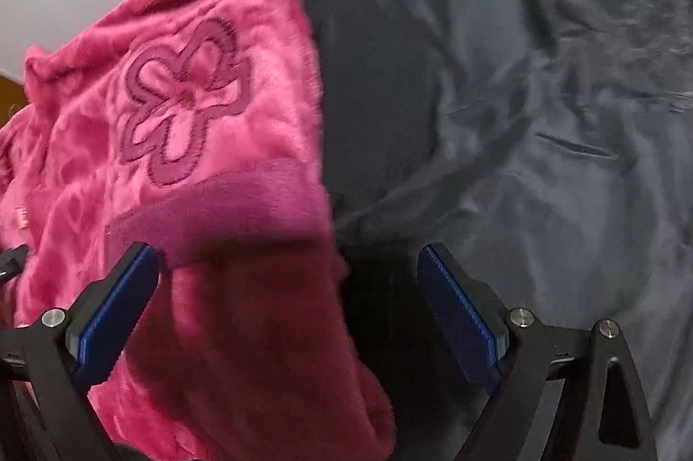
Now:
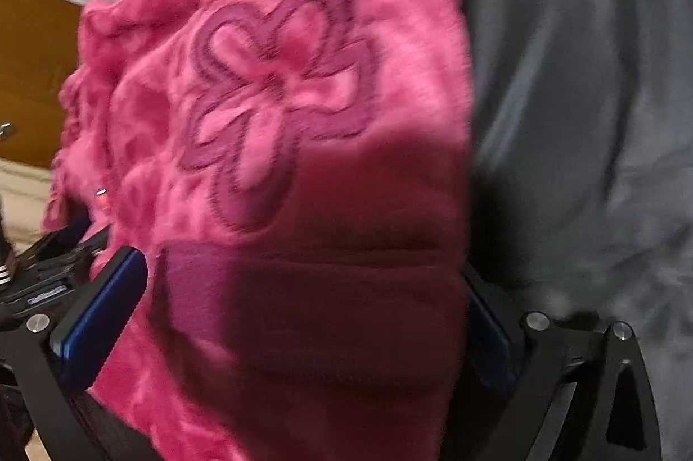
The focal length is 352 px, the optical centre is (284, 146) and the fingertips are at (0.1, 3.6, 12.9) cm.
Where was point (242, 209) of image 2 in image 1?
[171, 171]
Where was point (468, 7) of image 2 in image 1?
[319, 34]
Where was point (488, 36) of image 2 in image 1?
[332, 52]
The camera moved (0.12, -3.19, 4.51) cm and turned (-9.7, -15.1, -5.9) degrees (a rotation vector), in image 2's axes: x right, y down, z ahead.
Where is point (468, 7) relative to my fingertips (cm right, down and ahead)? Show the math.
In image 1: (319, 34)
Lens distortion: too large to triangulate
Depth ~ 11.9 cm
Right of the camera ~ 7.4 cm
Down from the camera ~ -5.6 cm
From the fingertips = (right, down, depth) - fingertips = (7.4, -5.6, 11.9) - (0.1, 3.6, 12.9) = (7.3, -9.2, -1.0) cm
Between the fingers? no
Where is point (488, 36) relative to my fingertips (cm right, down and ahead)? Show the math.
In image 1: (332, 52)
Lens distortion: too large to triangulate
Depth ~ 11.1 cm
Right of the camera ~ 7.6 cm
Down from the camera ~ -4.2 cm
From the fingertips = (right, down, depth) - fingertips = (7.6, -4.2, 11.1) - (0.1, 3.6, 12.9) = (7.5, -7.8, -1.8) cm
Between the fingers? no
